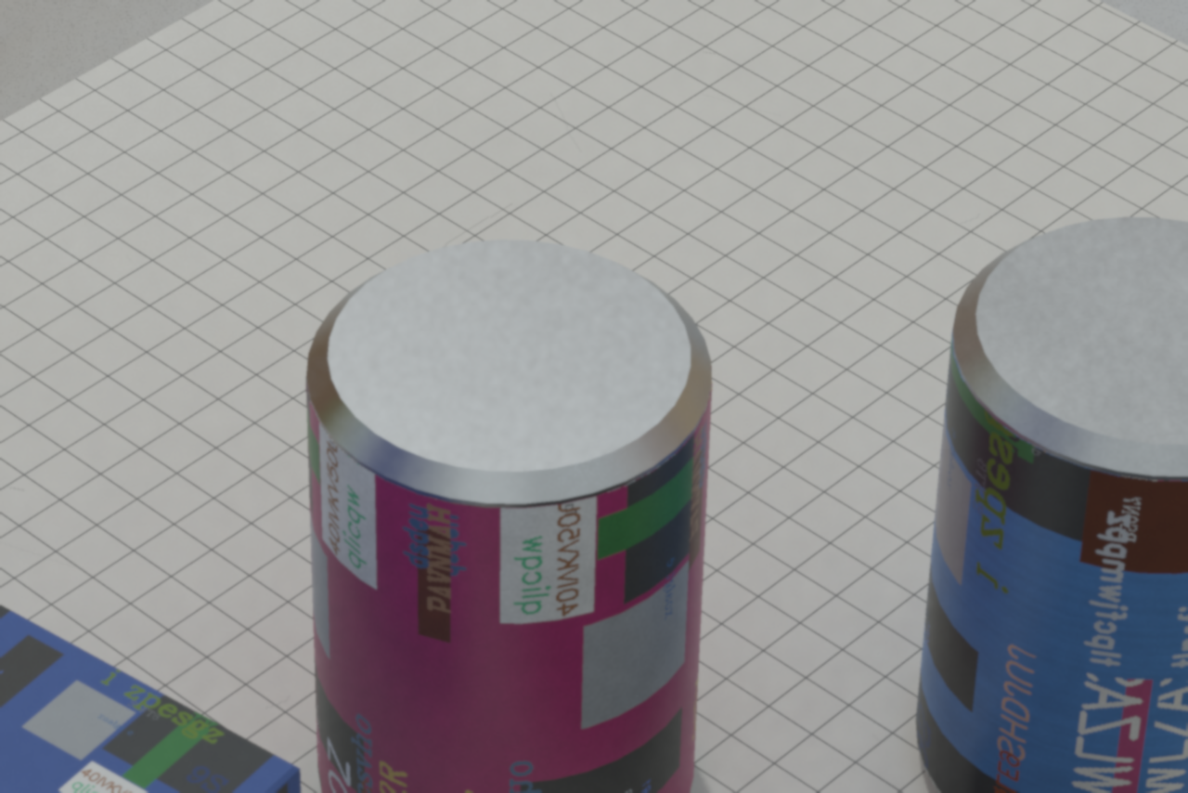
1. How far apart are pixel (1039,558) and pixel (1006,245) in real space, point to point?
About 21.0 cm.
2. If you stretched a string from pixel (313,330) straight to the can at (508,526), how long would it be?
About 20.8 cm.
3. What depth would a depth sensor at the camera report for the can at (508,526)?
About 77.0 cm.
